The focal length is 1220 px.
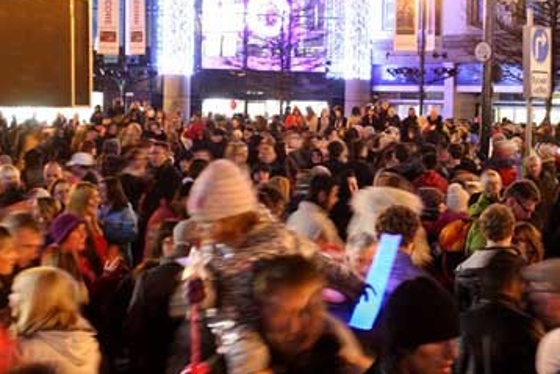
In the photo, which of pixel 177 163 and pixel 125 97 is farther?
pixel 125 97

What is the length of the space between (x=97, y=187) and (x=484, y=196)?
3301 millimetres

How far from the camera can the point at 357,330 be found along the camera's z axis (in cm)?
620

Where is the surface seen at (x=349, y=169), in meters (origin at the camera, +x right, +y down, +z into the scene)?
(0.75, -0.18, 13.03)

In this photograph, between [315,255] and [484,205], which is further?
[484,205]

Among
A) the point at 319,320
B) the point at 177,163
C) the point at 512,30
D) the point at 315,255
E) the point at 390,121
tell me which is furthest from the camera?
the point at 512,30

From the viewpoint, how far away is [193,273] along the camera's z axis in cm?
559

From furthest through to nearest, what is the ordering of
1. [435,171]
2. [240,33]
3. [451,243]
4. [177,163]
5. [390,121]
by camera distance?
[240,33]
[390,121]
[177,163]
[435,171]
[451,243]

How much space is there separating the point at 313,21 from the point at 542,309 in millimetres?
40373

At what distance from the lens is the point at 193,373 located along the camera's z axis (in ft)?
17.9

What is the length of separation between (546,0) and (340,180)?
25155 mm

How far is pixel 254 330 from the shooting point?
15.6 feet

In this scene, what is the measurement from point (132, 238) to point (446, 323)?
627 cm

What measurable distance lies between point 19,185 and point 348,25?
34.6 m

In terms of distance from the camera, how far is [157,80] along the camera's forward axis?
43.1 m

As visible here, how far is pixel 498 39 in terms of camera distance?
3802 cm

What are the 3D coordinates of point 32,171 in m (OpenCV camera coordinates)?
(-2.69, -0.18, 13.49)

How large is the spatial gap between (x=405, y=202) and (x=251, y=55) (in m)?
37.3

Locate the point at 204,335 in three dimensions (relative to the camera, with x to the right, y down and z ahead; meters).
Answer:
(-0.34, 0.66, 5.55)

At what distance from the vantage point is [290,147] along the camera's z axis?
56.7 ft

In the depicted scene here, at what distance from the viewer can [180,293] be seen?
259 inches

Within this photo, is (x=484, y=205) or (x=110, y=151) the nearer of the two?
(x=484, y=205)

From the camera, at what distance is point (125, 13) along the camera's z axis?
133 feet
